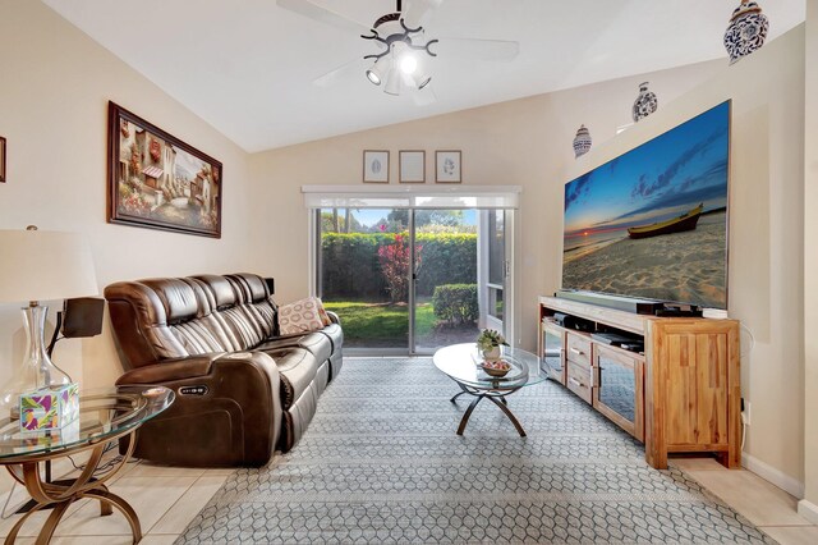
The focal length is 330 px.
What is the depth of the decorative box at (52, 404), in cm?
123.7
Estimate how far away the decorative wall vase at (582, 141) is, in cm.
337.4
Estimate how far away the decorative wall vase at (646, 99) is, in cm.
260.5
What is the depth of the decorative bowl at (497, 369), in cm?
218.2
